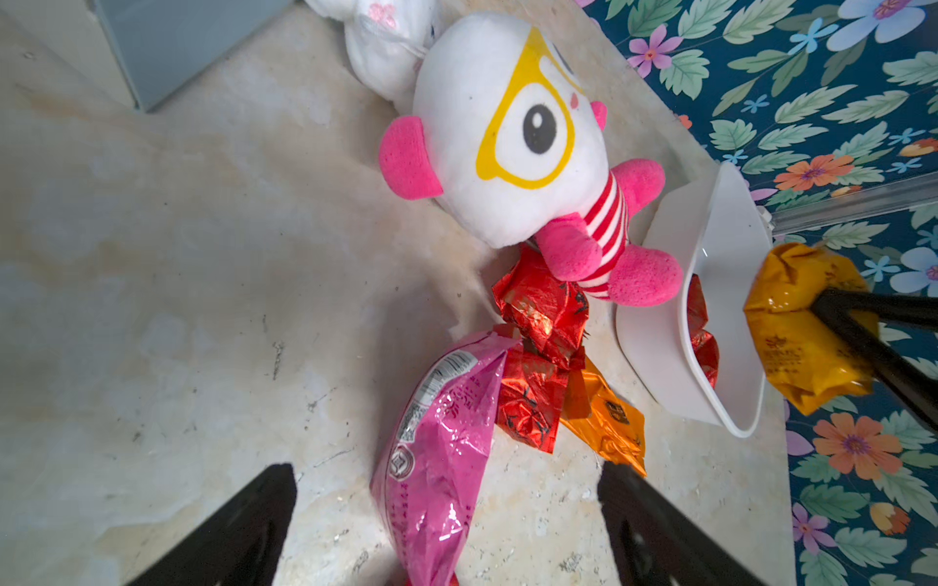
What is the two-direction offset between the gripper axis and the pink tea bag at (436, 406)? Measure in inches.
left by 0.4 and down by 1.2

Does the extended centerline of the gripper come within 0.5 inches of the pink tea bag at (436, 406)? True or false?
false

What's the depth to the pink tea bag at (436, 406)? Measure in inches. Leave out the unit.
6.3

